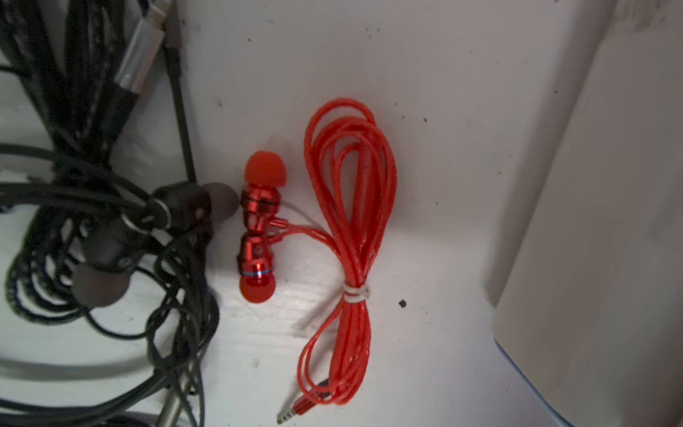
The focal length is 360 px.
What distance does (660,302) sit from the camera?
76 millimetres

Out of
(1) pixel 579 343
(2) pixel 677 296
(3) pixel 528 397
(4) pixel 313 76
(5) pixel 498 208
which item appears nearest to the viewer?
(2) pixel 677 296

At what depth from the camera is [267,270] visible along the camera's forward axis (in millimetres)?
122

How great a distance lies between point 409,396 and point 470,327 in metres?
0.04

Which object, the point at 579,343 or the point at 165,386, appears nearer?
the point at 579,343

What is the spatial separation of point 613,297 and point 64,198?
14.7 cm

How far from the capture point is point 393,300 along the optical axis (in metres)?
0.14

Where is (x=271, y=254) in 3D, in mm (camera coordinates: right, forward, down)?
(-22, 123, 13)

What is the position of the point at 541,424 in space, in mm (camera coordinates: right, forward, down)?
(113, 181, 112)

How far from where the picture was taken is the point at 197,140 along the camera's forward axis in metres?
0.12

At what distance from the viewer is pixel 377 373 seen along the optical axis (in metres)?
0.15

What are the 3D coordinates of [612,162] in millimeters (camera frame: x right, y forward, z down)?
(79, 96, -14)

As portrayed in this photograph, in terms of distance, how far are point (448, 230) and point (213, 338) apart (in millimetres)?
96

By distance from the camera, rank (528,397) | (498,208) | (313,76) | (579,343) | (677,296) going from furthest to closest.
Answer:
(528,397), (498,208), (313,76), (579,343), (677,296)

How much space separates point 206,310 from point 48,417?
0.189 feet

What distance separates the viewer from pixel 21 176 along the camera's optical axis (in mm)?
108

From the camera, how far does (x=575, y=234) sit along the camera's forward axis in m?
0.10

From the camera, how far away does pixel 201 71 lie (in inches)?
4.45

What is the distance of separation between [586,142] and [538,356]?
0.220 ft

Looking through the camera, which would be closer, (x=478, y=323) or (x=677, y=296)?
(x=677, y=296)

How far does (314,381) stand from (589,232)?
0.379 feet

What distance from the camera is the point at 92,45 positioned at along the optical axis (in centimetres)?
10.3

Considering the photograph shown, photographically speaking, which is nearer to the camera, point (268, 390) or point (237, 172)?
point (237, 172)
